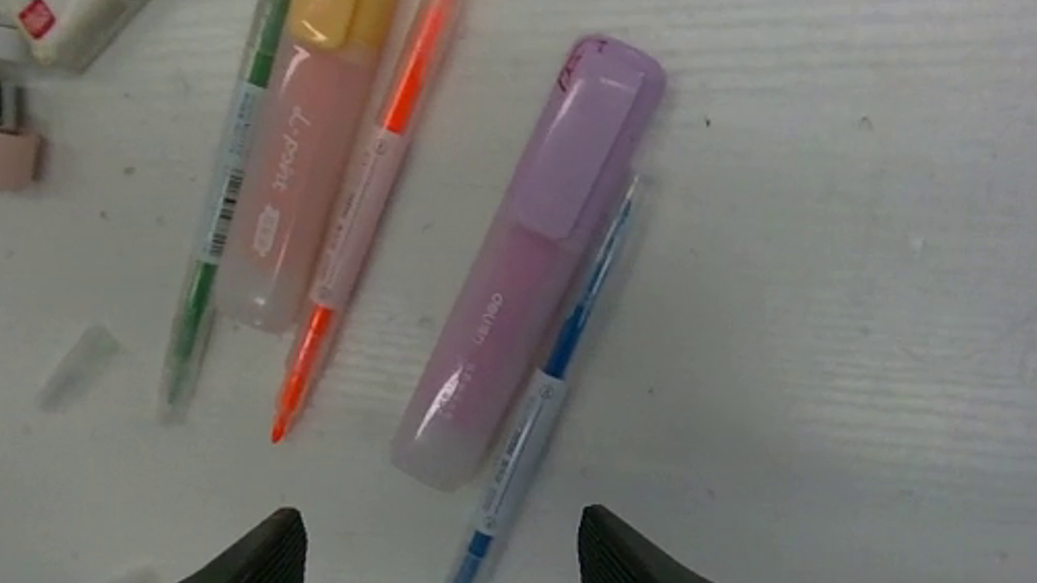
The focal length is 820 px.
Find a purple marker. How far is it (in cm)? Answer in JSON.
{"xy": [573, 170], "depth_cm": 18.5}
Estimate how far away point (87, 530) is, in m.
0.265
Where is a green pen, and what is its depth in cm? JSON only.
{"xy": [193, 325], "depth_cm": 23.3}
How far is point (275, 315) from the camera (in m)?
0.221
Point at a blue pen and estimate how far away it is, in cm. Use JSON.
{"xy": [542, 408], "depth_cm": 21.2}
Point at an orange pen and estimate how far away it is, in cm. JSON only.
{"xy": [381, 154], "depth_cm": 20.3}
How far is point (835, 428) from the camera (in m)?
0.202
